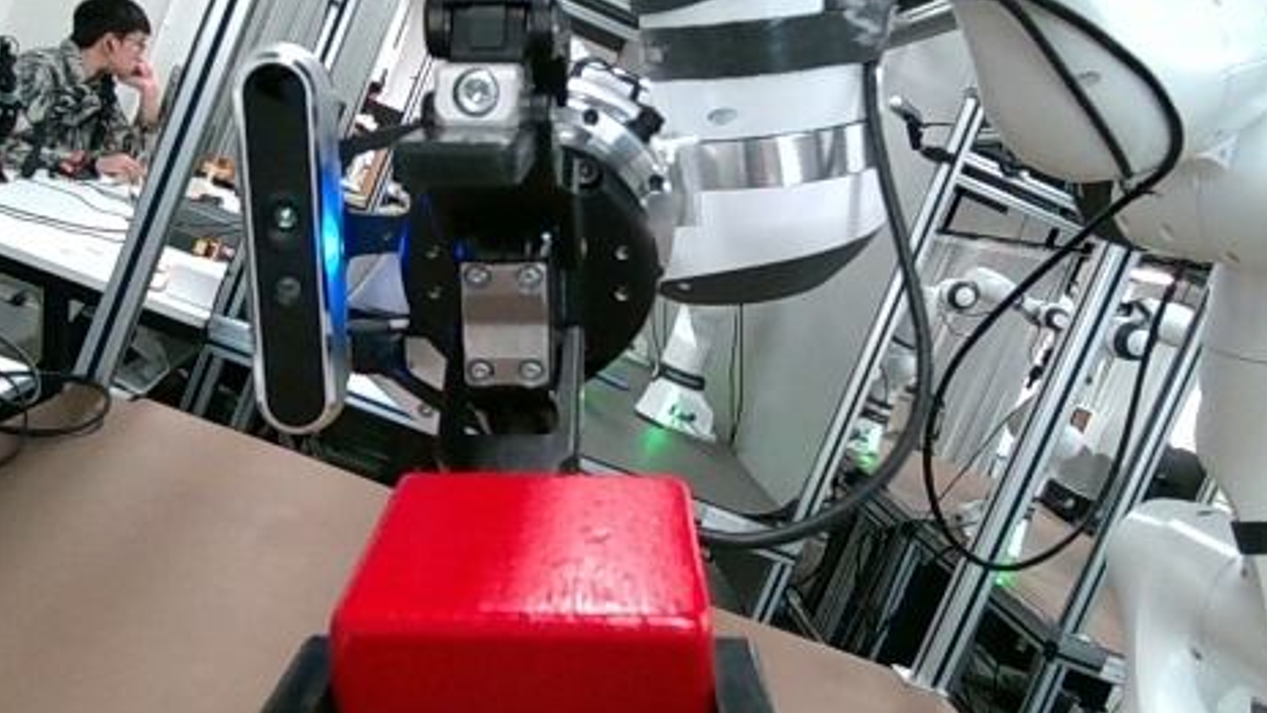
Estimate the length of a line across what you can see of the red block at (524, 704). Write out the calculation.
Actual size: about 4.8 cm
Endpoints: (337, 704), (711, 704)
Size in the image = 711 - 337 = 374 px
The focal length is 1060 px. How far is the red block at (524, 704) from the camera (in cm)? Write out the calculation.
Distance from the camera = focal length * actual size / size in the image = 1060 * 4.8 / 374 = 13.6 cm
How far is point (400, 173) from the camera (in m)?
0.276
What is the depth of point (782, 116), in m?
0.411
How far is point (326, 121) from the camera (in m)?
0.303
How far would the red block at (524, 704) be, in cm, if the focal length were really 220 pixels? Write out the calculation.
Distance from the camera = focal length * actual size / size in the image = 220 * 4.8 / 374 = 2.8 cm
